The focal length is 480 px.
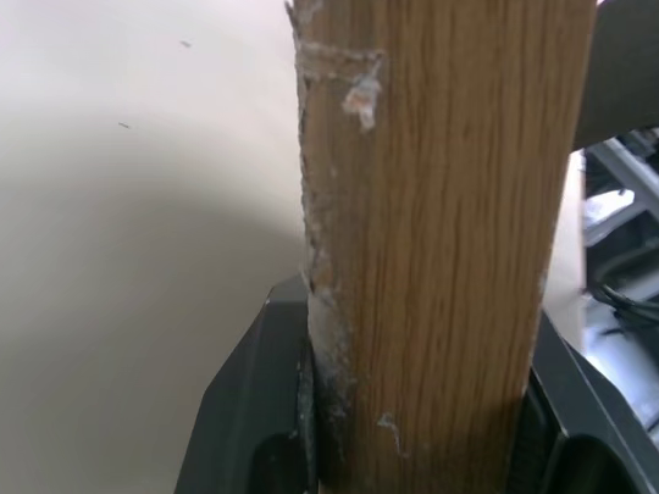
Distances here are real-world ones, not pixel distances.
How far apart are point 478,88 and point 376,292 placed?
0.024 meters

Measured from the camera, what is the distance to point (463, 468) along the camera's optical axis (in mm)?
63

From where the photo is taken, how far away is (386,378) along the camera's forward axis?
2.25 inches

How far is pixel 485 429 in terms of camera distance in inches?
2.38

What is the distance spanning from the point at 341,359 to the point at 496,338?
0.019 meters

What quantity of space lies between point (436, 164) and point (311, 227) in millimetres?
16

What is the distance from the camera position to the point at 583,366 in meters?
0.063

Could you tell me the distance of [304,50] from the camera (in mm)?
52

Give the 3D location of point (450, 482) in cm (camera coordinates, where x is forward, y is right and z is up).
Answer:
(6.4, 1.6, -3.2)

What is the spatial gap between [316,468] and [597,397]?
0.038 m

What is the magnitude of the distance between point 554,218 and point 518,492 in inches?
1.43

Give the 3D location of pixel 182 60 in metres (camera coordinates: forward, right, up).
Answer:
(0.187, -0.057, 0.073)

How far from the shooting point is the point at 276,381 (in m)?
0.059

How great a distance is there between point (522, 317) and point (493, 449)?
0.062 feet

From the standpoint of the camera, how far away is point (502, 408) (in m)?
0.060

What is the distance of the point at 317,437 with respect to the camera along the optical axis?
0.216 ft

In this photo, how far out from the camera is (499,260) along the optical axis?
0.055 m

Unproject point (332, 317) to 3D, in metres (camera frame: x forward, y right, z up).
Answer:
(0.057, 0.000, -0.008)
